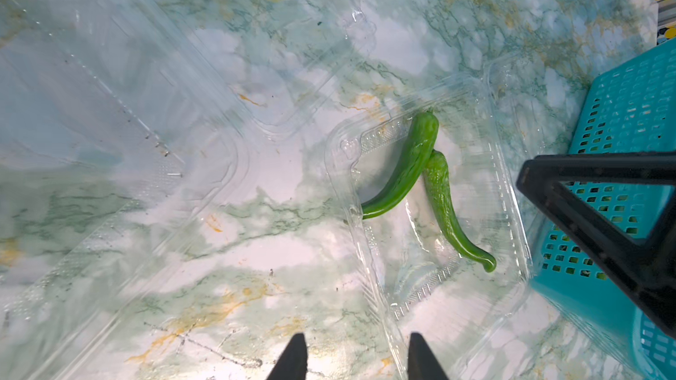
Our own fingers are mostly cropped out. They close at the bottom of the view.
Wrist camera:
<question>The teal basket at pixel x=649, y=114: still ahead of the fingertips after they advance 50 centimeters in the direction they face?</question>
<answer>no</answer>
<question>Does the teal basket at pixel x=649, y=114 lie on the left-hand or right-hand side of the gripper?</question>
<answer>right</answer>
